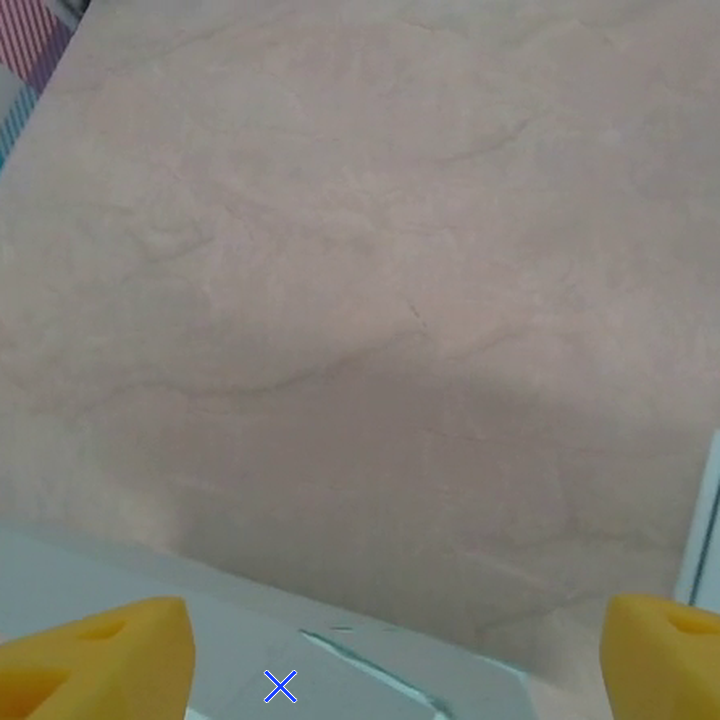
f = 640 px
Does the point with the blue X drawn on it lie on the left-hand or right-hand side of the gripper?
left
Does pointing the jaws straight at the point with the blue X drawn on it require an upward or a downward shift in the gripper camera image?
down
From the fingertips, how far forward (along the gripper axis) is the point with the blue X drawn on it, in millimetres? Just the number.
45
